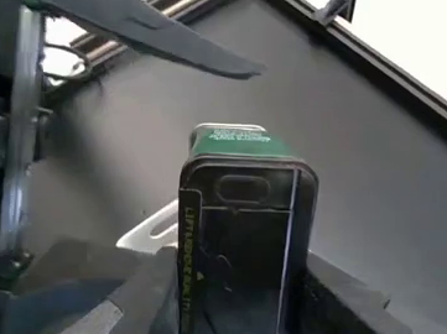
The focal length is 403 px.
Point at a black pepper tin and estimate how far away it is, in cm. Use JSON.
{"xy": [243, 264], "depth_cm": 8.8}
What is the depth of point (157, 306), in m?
0.07
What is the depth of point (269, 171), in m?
0.08
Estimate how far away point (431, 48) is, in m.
1.59
